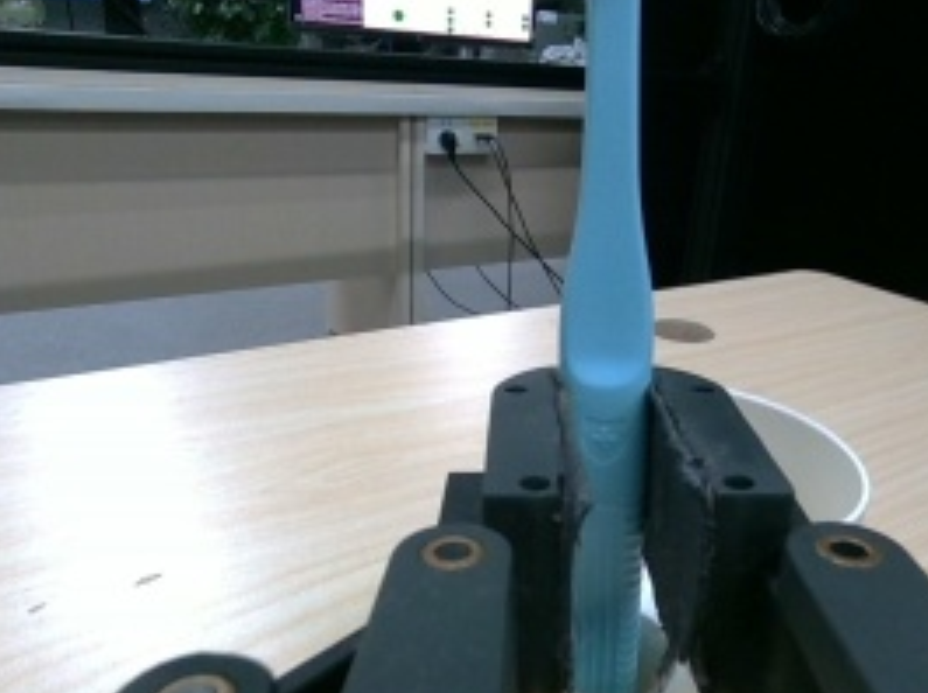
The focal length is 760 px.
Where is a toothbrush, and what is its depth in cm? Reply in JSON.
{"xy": [607, 288], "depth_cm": 9.0}
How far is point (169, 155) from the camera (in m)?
1.231
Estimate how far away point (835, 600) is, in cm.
6.2
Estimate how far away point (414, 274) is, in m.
1.534
